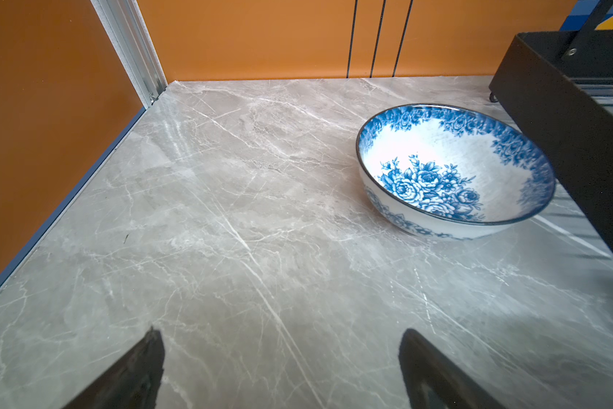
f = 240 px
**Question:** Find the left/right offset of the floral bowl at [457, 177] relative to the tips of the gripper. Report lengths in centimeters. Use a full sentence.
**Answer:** For the fingers to line up with the floral bowl at [457, 177], the hand should shift 14.9 cm to the right.

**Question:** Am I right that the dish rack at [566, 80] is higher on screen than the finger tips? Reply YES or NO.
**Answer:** YES.

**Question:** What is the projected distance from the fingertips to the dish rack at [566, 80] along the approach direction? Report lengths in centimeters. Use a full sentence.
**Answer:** To be level with the dish rack at [566, 80], the gripper must still advance 14.6 cm.

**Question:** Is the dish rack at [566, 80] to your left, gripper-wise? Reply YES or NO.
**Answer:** NO

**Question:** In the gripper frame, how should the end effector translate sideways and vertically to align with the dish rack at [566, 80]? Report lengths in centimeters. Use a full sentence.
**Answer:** The in-plane displacement from the gripper axis to the dish rack at [566, 80] amounts to 22.3 cm to the right and 8.3 cm up.

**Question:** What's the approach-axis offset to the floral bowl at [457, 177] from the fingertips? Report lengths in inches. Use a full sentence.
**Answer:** The along-axis distance from the fingertips to the floral bowl at [457, 177] works out to 5.1 in.

